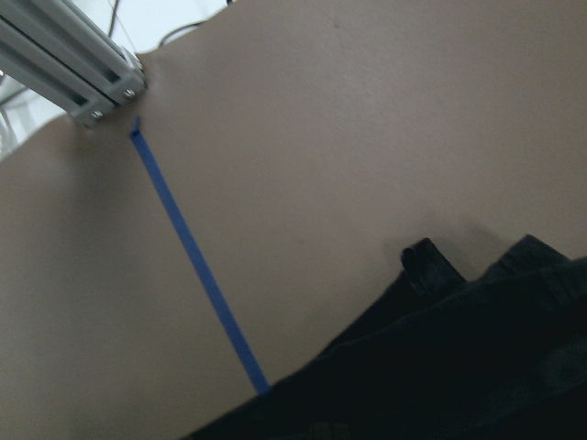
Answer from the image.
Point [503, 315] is 18 millimeters above the table.
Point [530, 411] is 18 millimeters above the table.
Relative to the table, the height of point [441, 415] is 16 millimeters.
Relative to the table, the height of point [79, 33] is 51 millimeters.
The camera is 281 millimeters above the table.
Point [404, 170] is 0 millimeters above the table.
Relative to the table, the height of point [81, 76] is 18 millimeters.
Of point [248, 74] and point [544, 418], point [248, 74] is lower.
